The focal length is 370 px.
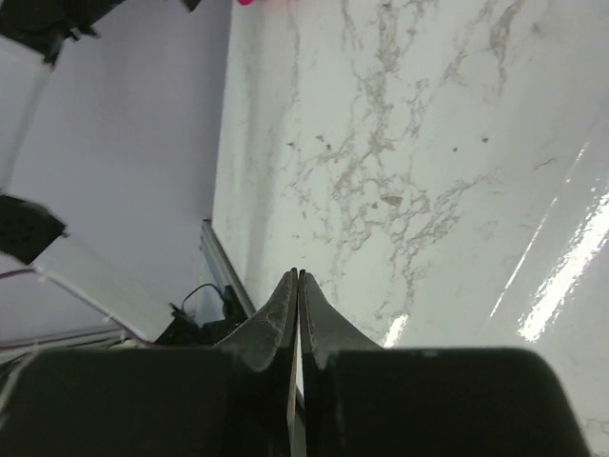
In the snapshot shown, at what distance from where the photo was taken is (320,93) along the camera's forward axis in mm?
392

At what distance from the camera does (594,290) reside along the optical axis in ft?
0.604

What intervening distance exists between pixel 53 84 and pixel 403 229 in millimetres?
613

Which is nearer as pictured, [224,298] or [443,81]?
[443,81]

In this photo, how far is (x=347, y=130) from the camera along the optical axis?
0.354 metres

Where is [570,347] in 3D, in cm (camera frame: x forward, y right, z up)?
(19.5, 14.2, -6.3)

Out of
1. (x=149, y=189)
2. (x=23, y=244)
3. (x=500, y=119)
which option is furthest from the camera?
(x=149, y=189)

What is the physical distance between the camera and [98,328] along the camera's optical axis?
885 millimetres

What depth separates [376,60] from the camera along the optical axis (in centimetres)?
31.3

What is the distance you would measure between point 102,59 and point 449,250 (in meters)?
0.626

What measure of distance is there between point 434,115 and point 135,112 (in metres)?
0.583

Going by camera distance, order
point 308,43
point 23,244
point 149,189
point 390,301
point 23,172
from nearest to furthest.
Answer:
point 390,301 → point 308,43 → point 23,244 → point 23,172 → point 149,189

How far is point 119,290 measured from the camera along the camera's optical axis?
0.526m

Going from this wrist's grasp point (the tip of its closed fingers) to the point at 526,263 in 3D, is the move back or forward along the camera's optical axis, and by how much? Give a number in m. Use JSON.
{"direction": "forward", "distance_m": 0.064}

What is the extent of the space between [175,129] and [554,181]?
667 mm

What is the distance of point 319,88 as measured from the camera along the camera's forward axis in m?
0.393

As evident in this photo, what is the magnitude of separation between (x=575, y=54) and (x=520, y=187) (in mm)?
70

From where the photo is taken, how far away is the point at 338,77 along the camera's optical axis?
1.184ft

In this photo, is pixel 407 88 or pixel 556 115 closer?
pixel 556 115

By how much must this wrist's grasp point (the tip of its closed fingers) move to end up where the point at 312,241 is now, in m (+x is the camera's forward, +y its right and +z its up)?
(0.278, 0.013, 0.007)

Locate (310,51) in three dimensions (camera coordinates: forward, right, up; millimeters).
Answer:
(402, 9, 192)

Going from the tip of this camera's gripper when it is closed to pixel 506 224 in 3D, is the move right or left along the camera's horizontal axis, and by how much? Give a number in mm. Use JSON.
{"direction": "right", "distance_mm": 124}

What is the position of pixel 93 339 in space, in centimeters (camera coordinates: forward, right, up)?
(87.3, -49.5, -26.0)

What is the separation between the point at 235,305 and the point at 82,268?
0.831 ft

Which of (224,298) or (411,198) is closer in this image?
(411,198)

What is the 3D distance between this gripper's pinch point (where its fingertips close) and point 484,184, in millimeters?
152

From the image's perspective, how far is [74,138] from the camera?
0.648m
